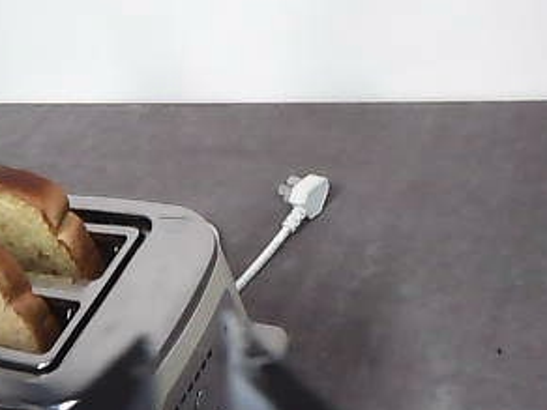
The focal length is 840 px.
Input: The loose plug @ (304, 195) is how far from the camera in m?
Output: 0.731
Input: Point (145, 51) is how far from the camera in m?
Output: 0.932
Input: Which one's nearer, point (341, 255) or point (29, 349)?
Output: point (29, 349)
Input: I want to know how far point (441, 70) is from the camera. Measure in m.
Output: 0.819
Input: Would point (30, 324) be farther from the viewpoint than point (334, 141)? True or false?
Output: False.
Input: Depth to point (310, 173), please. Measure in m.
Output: 0.795
